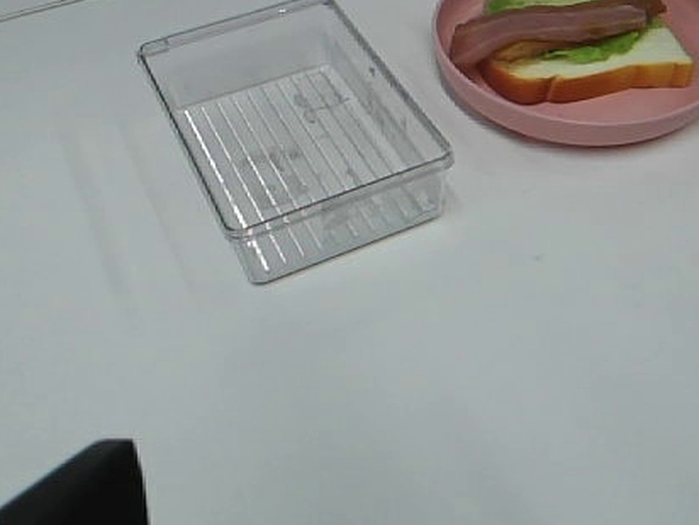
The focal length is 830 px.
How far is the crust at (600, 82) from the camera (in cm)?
55.9
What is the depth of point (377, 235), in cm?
48.4
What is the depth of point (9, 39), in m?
0.625
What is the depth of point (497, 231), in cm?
49.1
